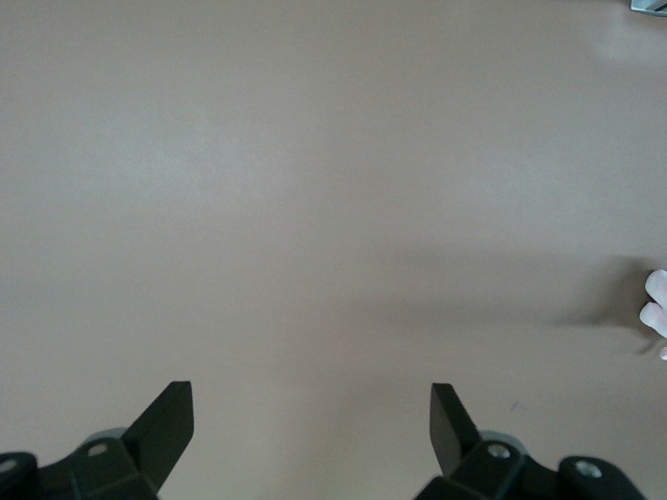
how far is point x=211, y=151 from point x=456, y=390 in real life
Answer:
549 millimetres
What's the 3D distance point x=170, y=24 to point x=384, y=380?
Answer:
633 millimetres
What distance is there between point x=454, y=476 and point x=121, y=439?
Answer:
94 millimetres
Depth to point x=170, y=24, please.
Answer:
578 millimetres
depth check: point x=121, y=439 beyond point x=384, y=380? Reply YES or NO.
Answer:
NO
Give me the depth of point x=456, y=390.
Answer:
672 millimetres
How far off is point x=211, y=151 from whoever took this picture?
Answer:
604 millimetres
